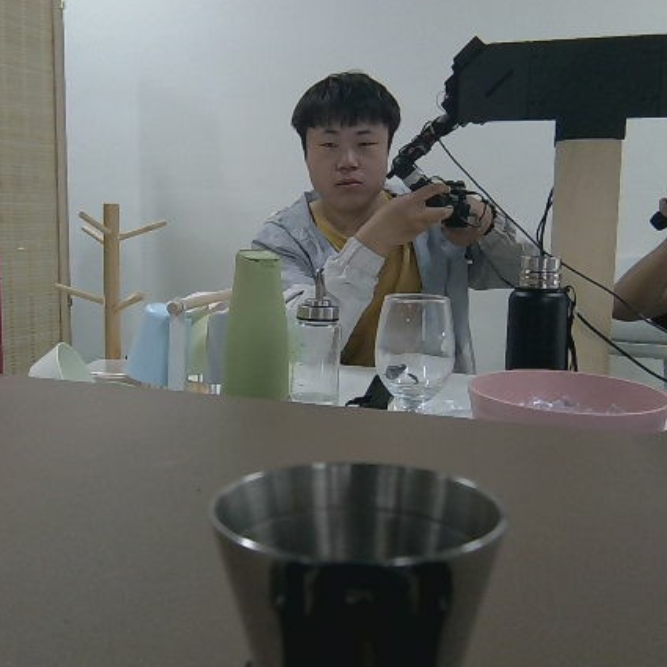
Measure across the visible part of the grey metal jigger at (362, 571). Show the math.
Real size ≈ 4.6 cm
Endpoints: (226, 571), (488, 571)
Size in the image = 488 − 226 = 262 px
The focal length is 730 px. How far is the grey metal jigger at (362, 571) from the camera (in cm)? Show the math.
Distance = focal length × real size ÷ size in the image = 730 × 4.6 ÷ 262 = 12.8 cm
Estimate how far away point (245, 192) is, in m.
2.64
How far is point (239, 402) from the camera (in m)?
0.65
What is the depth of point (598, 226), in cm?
111.6
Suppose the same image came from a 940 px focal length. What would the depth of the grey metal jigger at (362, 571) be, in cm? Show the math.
Distance = focal length × real size ÷ size in the image = 940 × 4.6 ÷ 262 = 16.5 cm
